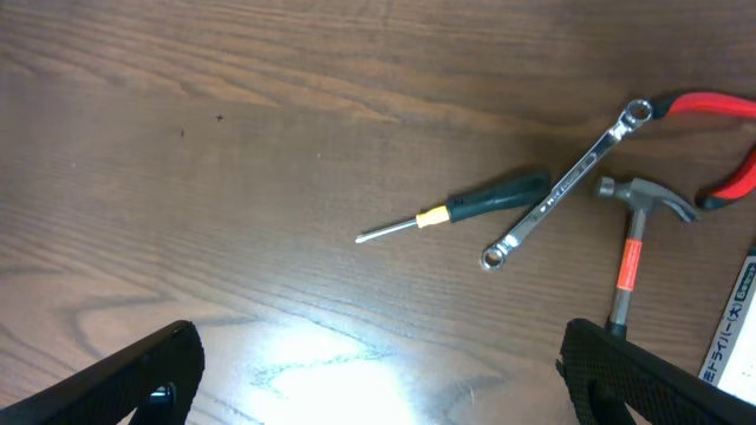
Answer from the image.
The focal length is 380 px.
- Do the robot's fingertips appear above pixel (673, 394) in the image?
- Yes.
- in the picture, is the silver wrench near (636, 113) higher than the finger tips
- Yes.
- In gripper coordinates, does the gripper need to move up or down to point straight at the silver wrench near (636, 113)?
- Up.
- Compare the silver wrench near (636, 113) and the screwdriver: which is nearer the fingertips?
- The screwdriver.
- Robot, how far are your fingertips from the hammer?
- 10.2 inches.
